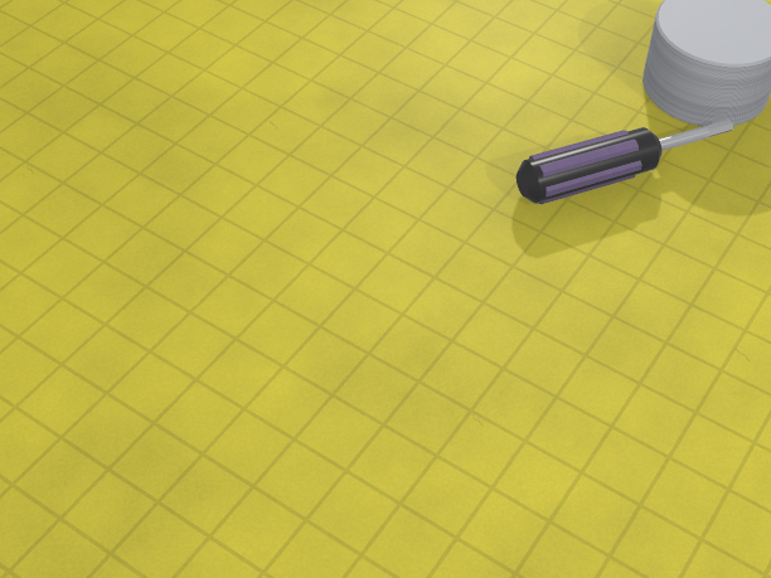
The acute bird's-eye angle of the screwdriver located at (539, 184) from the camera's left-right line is 21°.
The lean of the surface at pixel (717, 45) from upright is 90°.
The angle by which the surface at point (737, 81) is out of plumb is 0°.
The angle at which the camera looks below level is 50°.
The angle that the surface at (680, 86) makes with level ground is 90°.
